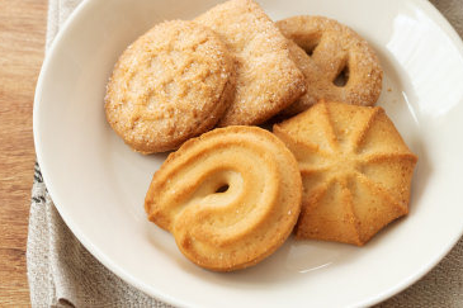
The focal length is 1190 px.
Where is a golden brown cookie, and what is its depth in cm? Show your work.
Location: (227, 197)
Opposite edges: (155, 223), (298, 171)
Apparent size = √((298 - 155)² + (223 - 171)²) = 152 px
Actual size ≈ 4.8 cm
Distance from the camera = focal length × actual size / apparent size = 1190 × 4.8 / 152 = 37.6 cm
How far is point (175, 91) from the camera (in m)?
0.401
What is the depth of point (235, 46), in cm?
41.7
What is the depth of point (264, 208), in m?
0.372
